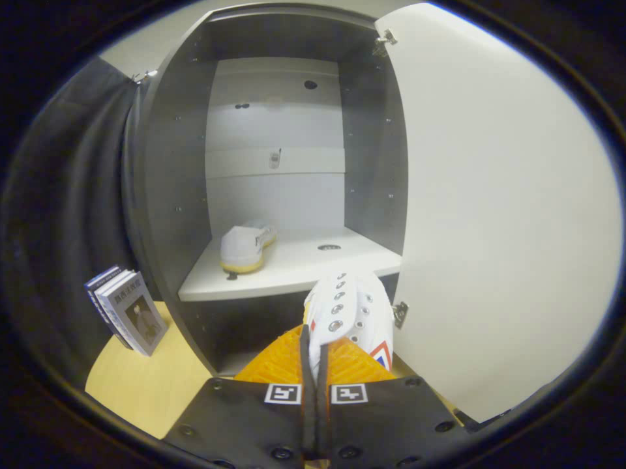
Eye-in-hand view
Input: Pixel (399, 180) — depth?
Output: 31.3 cm
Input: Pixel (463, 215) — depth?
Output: 19.9 cm
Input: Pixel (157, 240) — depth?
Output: 18.6 cm
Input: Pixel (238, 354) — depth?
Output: 31.3 cm
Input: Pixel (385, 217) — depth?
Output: 37.6 cm
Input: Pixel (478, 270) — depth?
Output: 18.1 cm
